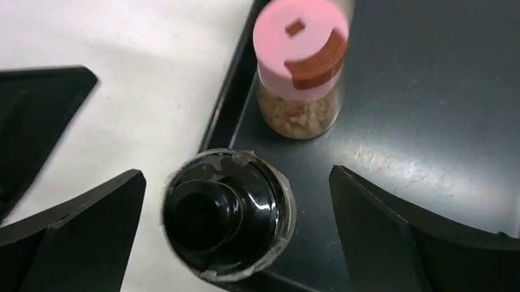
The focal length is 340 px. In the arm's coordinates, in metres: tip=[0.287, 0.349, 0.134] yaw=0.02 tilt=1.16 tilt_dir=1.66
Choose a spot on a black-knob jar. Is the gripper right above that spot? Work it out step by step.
Black-knob jar: pixel (226, 224)
Spot straight below the gripper: (235, 175)
Gap right in the picture ≈ 0.001 m
Gap up in the picture ≈ -0.021 m
Picture right, in the arm's axes = (cos(yaw), sin(yaw)) = (cos(0.02), sin(0.02)) = (1.000, 0.020)
Picture up, in the arm's axes = (-sin(yaw), cos(yaw)) = (-0.020, 1.000)
Move = gap right × picture right + gap up × picture up = 0.001 × (1.000, 0.020) + (-0.021) × (-0.020, 1.000) = (0.001, -0.021) m
New position = tip + move = (0.287, 0.349) + (0.001, -0.021) = (0.288, 0.328) m
Distance to move = √(0.001² + (-0.021)²) = 0.021 m
Lined up (within 0.02 m)? 0.021 ≥ 0.02, so no
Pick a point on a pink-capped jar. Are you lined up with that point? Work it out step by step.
Pink-capped jar: pixel (301, 52)
Spot straight below the gripper: (235, 175)
Gap right in the picture ≈ 0.032 m
Gap up in the picture ≈ 0.058 m
Picture right, in the arm's axes = (cos(yaw), sin(yaw)) = (cos(0.02), sin(0.02)) = (1.000, 0.020)
Picture up, in the arm's axes = (-sin(yaw), cos(yaw)) = (-0.020, 1.000)
Move = gap right × picture right + gap up × picture up = 0.032 × (1.000, 0.020) + 0.058 × (-0.020, 1.000) = (0.031, 0.059) m
New position = tip + move = (0.287, 0.349) + (0.031, 0.059) = (0.318, 0.408) m
Distance to move = √(0.031² + 0.059²) = 0.067 m
Lined up (within 0.02 m)? 0.067 ≥ 0.02, so no
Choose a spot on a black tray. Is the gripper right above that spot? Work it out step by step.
Black tray: pixel (434, 95)
Spot straight below the gripper: (235, 175)
Gap right in the picture ≈ 0.130 m
Gap up in the picture ≈ 0.072 m
Picture right, in the arm's axes = (cos(yaw), sin(yaw)) = (cos(0.02), sin(0.02)) = (1.000, 0.020)
Picture up, in the arm's axes = (-sin(yaw), cos(yaw)) = (-0.020, 1.000)
Move = gap right × picture right + gap up × picture up = 0.130 × (1.000, 0.020) + 0.072 × (-0.020, 1.000) = (0.129, 0.075) m
New position = tip + move = (0.287, 0.349) + (0.129, 0.075) = (0.416, 0.424) m
Distance to move = √(0.129² + 0.075²) = 0.149 m
Lined up (within 0.02 m)? 0.149 ≥ 0.02, so no
